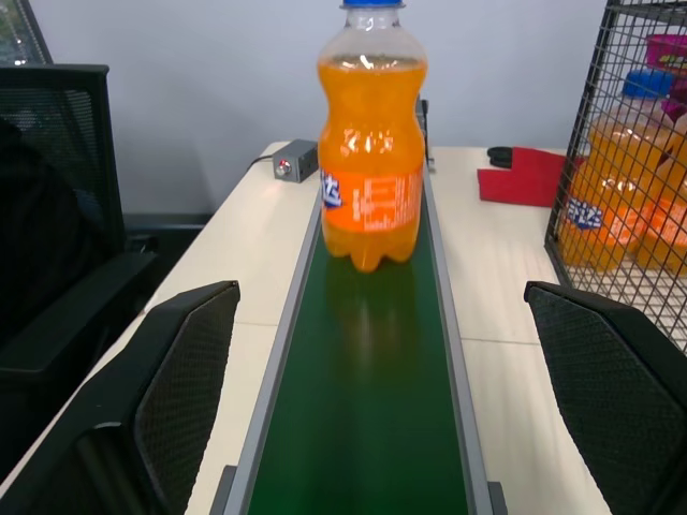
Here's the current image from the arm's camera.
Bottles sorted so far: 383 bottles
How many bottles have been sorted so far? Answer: So far, 383 bottles have been sorted.
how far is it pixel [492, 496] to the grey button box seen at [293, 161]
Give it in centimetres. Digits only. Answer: 44.7
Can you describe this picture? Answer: A bottle of orange drink with a blue cap stands on a green conveyor belt between two black gripper fingers, with a chair to the left and a wire mesh basket of more bottles to the right.
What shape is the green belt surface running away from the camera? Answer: It is a long, straight, flat strip.
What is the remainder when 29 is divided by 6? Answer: The remainder is 5
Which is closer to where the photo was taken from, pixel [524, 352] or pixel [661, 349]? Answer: pixel [661, 349]
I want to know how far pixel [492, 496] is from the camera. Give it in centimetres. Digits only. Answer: 15.0
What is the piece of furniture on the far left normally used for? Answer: Sitting on
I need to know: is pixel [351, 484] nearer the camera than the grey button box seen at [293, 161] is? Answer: yes
